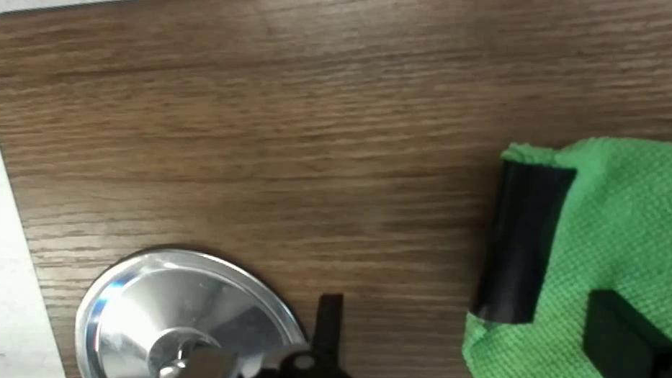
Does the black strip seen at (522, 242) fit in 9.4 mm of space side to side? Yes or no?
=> No
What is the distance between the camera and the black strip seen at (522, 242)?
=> 169 mm
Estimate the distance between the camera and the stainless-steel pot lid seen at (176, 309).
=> 215 mm
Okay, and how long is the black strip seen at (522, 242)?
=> 54 mm
